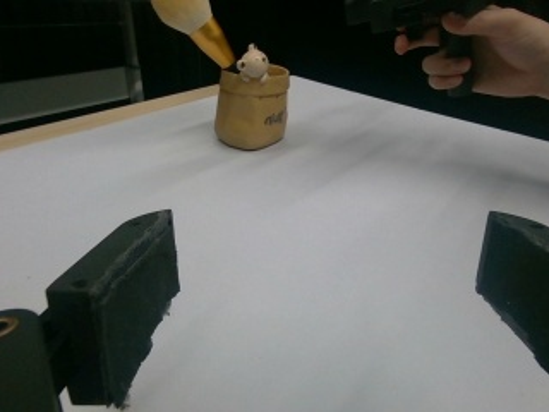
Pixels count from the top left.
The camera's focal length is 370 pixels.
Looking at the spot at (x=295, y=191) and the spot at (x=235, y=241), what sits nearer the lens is the spot at (x=235, y=241).
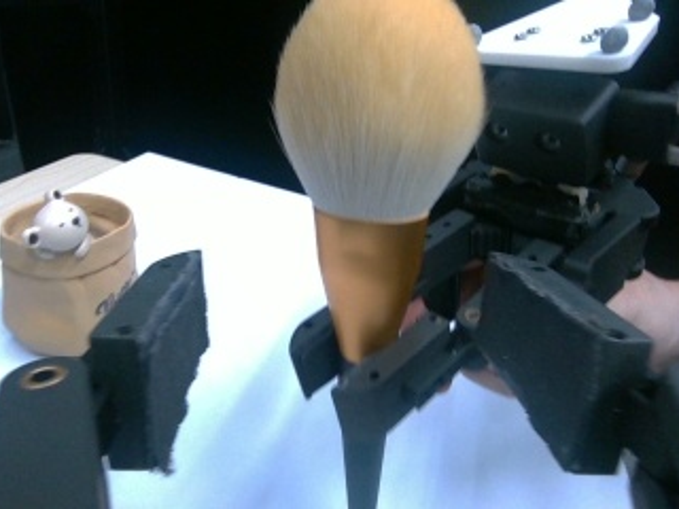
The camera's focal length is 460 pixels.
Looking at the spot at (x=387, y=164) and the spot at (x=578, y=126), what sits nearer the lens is the spot at (x=387, y=164).
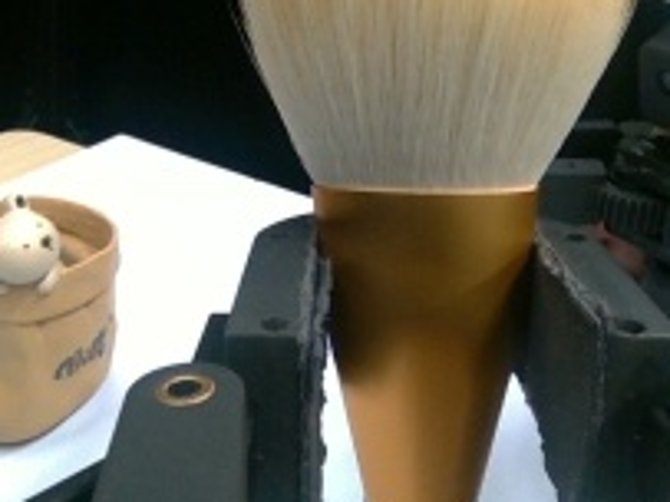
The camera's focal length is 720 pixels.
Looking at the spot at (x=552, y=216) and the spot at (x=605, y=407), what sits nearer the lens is the spot at (x=605, y=407).
